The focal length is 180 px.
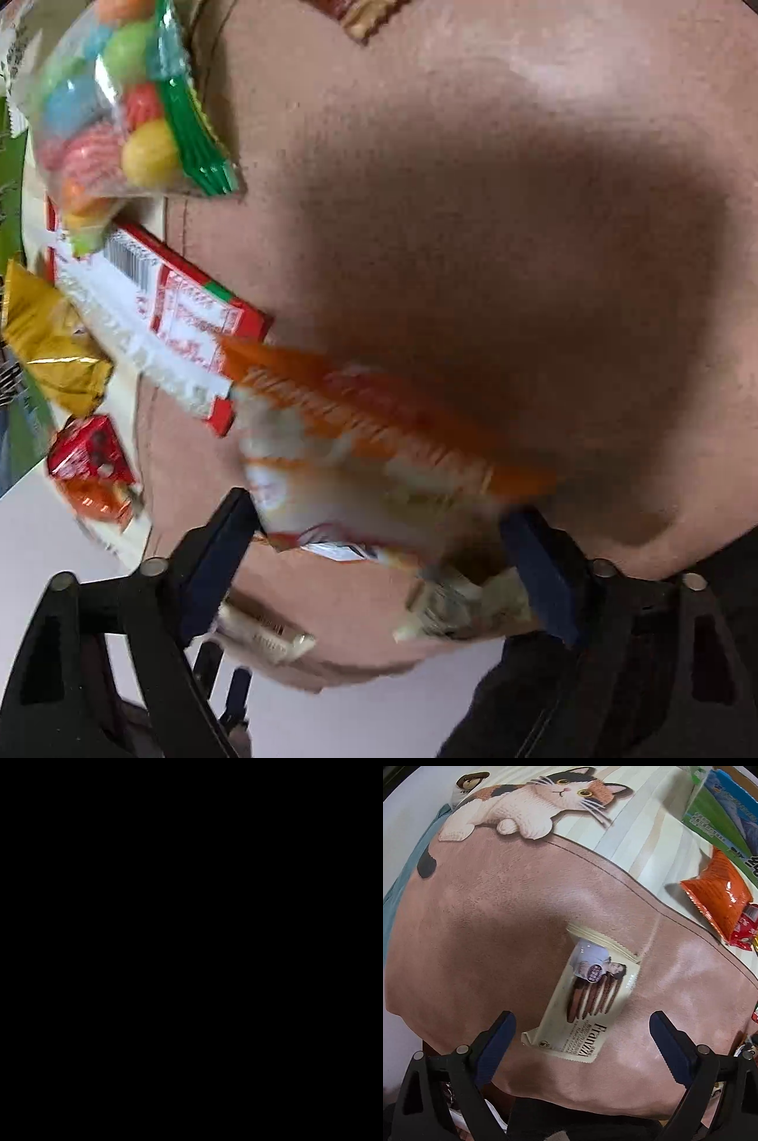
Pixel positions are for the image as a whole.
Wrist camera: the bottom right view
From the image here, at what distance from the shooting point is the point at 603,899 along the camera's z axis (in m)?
0.139

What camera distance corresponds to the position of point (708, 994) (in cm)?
13.8

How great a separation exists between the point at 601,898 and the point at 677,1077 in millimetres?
137

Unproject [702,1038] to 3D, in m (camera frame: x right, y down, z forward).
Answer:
(0.144, 0.092, 0.138)

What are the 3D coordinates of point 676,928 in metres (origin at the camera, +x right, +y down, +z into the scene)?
(0.094, -0.023, 0.139)

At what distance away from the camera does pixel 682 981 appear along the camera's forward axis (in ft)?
0.456

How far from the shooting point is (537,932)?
14.0 cm

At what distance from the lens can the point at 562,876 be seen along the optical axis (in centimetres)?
13.9

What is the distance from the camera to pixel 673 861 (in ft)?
0.450

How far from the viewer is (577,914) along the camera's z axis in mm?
139

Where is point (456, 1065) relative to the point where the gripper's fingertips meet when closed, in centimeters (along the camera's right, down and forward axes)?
(-5.7, 0.7, -7.5)

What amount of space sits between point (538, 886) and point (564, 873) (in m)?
0.024

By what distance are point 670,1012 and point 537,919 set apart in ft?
0.478

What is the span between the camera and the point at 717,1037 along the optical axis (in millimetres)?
138

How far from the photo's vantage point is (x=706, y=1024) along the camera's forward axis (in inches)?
5.44

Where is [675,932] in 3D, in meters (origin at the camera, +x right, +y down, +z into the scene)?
(0.093, -0.020, 0.139)

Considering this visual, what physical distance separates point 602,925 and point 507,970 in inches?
3.38

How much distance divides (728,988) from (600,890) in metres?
0.176

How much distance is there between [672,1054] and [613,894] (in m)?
0.125
